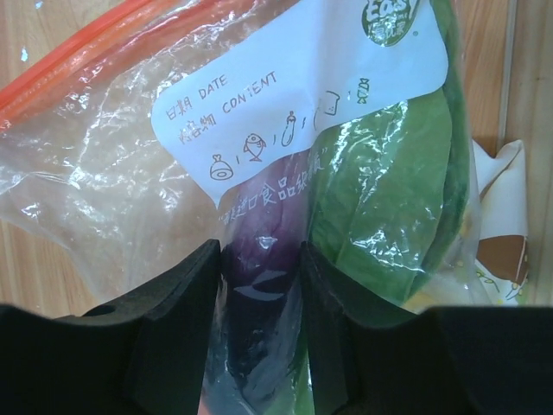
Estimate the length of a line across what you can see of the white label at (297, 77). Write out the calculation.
True span ≈ 4.2 cm
Endpoints: (269, 24), (324, 128)
Span in the image = √((324 − 269)² + (128 − 24)²) = 118 px
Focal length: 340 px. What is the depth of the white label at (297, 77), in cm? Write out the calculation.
Distance = focal length × true span / span in the image = 340 × 4.2 / 118 = 12.1 cm
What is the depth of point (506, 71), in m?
0.197
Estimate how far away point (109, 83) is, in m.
0.171
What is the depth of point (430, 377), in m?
0.037
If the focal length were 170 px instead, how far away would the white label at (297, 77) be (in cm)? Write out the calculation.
Distance = focal length × true span / span in the image = 170 × 4.2 / 118 = 6.1 cm
